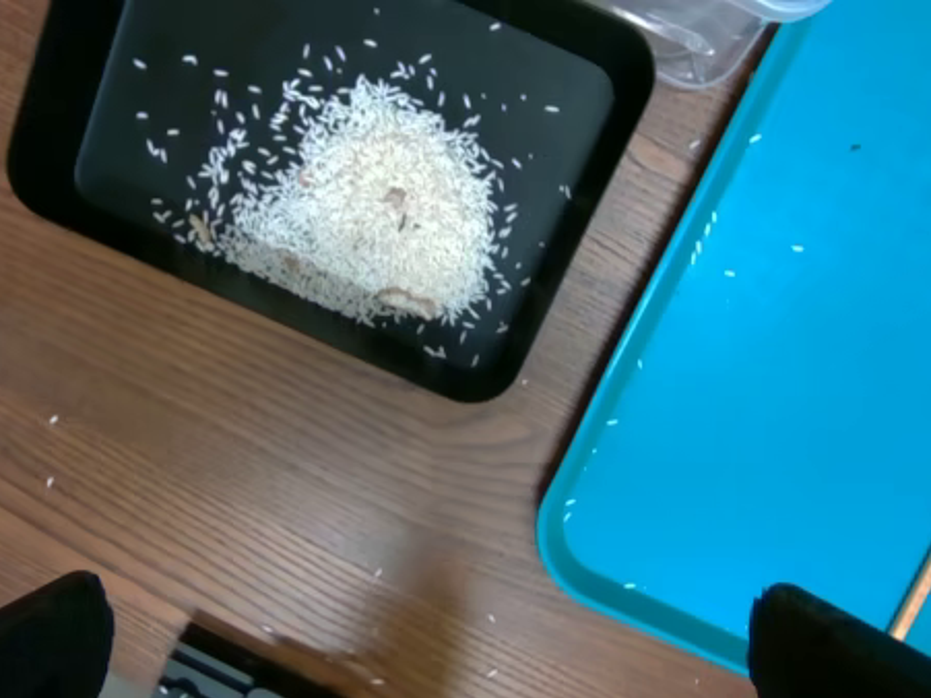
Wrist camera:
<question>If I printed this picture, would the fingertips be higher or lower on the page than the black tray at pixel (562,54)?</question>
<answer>Lower.</answer>
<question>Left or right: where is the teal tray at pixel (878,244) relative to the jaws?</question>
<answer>Right.</answer>
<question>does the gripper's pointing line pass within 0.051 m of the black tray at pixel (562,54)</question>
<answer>No.</answer>
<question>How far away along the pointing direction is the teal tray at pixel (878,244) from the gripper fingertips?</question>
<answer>About 256 mm.</answer>
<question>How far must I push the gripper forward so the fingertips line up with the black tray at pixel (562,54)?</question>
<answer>About 290 mm.</answer>
